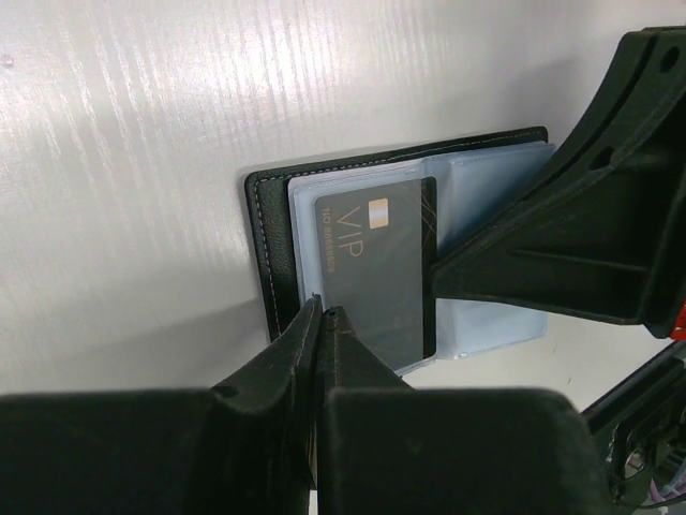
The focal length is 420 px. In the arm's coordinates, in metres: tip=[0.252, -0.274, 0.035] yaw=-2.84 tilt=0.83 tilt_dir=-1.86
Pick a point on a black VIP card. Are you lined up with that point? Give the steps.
Black VIP card: at (377, 230)
Going straight down, the gripper lands at: (303, 301)
Offset right in the image: about 0.029 m
Offset up in the image: about 0.028 m
Image right, in the arm's axes = (cos(yaw), sin(yaw)) = (cos(-2.84), sin(-2.84)) = (-0.955, -0.297)
Image up, in the arm's axes = (-sin(yaw), cos(yaw)) = (0.297, -0.955)
Move = offset right * image right + offset up * image up = 0.029 * (-0.955, -0.297) + 0.028 * (0.297, -0.955) = (-0.019, -0.035) m
Target = tip + move = (0.252, -0.274) + (-0.019, -0.035) = (0.233, -0.309) m
Distance to move = sqrt((-0.019)^2 + (-0.035)^2) = 0.040 m
Lined up (within 0.02 m)? 0.040 >= 0.02, so no
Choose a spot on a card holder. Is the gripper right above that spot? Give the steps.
Card holder: at (268, 185)
Going straight down, the gripper lands at: (303, 301)
Offset right in the image: about -0.014 m
Offset up in the image: about 0.046 m
Image right, in the arm's axes = (cos(yaw), sin(yaw)) = (cos(-2.84), sin(-2.84)) = (-0.955, -0.297)
Image up, in the arm's axes = (-sin(yaw), cos(yaw)) = (0.297, -0.955)
Move = offset right * image right + offset up * image up = -0.014 * (-0.955, -0.297) + 0.046 * (0.297, -0.955) = (0.027, -0.040) m
Target = tip + move = (0.252, -0.274) + (0.027, -0.040) = (0.279, -0.314) m
Distance to move = sqrt(0.027^2 + (-0.040)^2) = 0.048 m
Lined up (within 0.02 m)? 0.048 >= 0.02, so no
